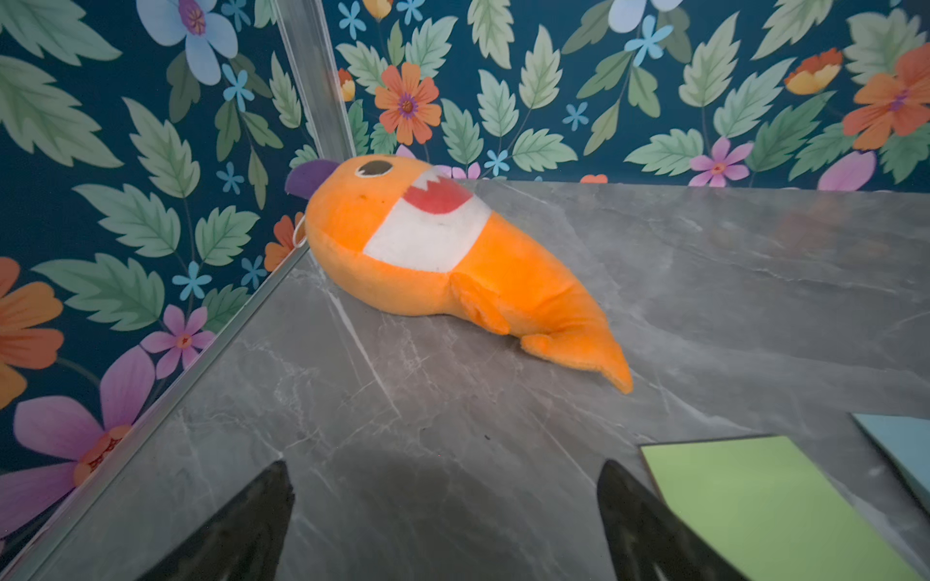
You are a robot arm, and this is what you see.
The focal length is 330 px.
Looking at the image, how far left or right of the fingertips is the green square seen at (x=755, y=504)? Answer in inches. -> Right by 5.5 in.
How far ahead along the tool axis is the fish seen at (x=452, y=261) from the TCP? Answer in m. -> 0.122 m.
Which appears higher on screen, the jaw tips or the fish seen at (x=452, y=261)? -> The fish seen at (x=452, y=261).
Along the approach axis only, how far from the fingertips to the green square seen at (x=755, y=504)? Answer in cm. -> 2.9 cm.
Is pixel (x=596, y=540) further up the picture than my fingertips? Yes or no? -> No.
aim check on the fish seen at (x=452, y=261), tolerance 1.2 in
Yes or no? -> Yes.
